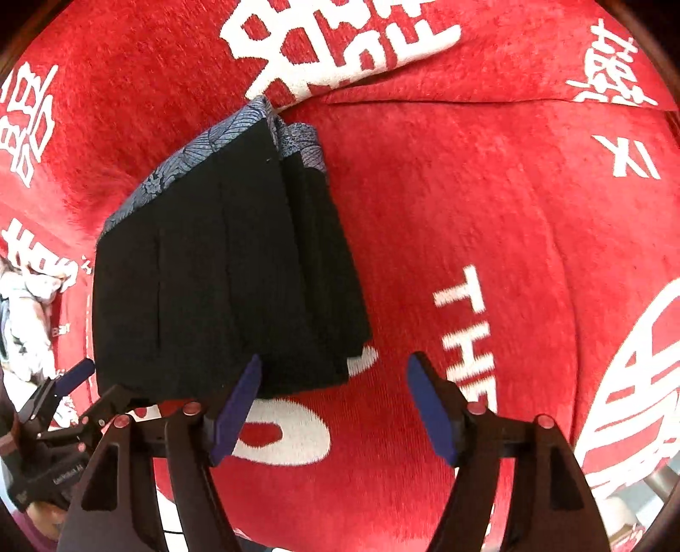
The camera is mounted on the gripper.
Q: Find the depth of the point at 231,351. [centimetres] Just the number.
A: 15.3
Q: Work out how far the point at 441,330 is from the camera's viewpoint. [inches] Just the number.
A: 5.7
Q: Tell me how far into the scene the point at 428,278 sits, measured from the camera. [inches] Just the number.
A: 6.0
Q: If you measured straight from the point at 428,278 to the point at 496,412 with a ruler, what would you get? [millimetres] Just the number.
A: 99
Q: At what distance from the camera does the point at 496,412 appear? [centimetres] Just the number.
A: 12.8
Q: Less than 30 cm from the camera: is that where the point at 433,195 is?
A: yes
